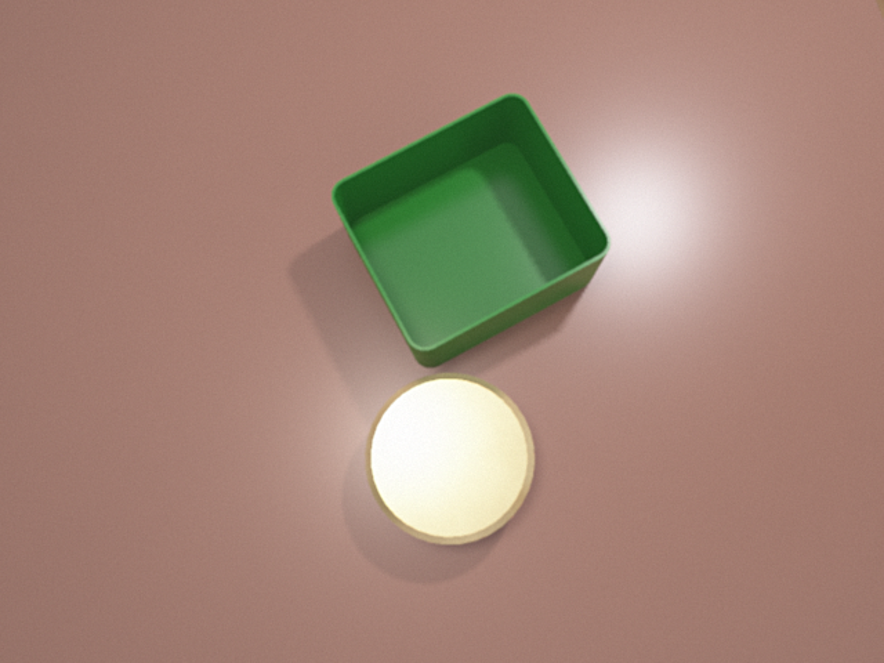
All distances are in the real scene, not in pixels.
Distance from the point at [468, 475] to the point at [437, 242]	5.3 in
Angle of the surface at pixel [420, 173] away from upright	0 degrees
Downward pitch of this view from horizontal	79 degrees
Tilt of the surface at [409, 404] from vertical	90 degrees
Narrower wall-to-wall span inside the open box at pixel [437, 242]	3.7 in
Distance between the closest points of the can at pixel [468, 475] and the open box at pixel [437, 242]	0.3 in
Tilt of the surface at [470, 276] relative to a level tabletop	0 degrees
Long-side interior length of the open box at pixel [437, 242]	4.3 in
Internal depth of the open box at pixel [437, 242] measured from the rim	2.2 in
